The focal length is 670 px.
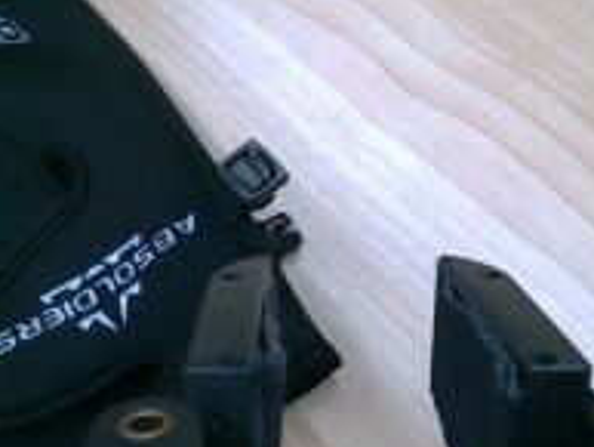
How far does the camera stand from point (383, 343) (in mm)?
174

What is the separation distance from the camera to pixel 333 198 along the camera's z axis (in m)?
0.192

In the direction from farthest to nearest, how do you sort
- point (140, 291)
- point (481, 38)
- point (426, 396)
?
point (481, 38), point (426, 396), point (140, 291)

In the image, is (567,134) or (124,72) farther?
(567,134)

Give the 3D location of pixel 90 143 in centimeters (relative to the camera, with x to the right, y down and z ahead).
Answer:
(-5.0, -1.9, 16.2)

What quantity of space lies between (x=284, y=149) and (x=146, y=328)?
7.7 cm

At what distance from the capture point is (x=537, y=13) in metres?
0.221

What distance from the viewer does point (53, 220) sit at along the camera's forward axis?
6.06 inches

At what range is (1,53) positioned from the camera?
175 mm

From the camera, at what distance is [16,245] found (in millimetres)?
152

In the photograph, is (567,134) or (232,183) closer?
(232,183)

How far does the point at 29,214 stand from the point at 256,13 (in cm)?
10.5

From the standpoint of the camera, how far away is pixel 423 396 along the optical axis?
6.63 inches

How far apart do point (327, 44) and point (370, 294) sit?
84 mm

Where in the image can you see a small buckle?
(250,174)

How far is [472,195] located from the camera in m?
0.193

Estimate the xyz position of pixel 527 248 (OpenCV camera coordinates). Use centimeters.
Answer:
(6.4, 0.7, 18.6)

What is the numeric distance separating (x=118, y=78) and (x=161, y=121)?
19 mm
